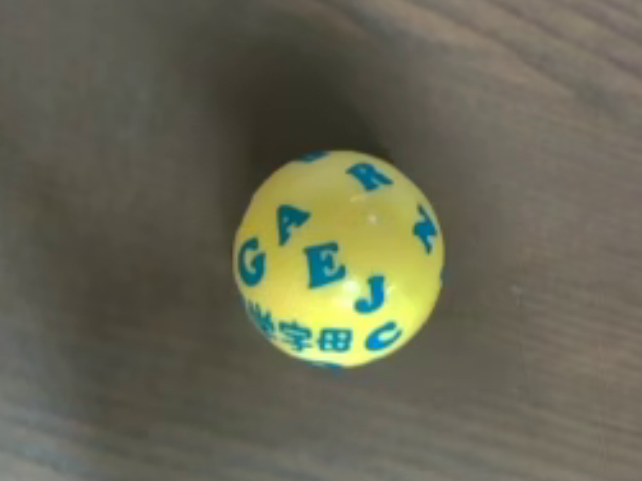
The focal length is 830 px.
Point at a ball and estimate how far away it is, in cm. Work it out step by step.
Location: (338, 241)
Endpoints: (338, 152), (338, 364)
Span in the image = 364 - 152 = 212 px
Physical span ≈ 6.2 cm
Distance = focal length × physical span / span in the image = 830 × 6.2 / 212 = 24.3 cm
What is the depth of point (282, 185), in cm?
24.0
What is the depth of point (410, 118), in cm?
31.2
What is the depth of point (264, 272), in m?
0.239
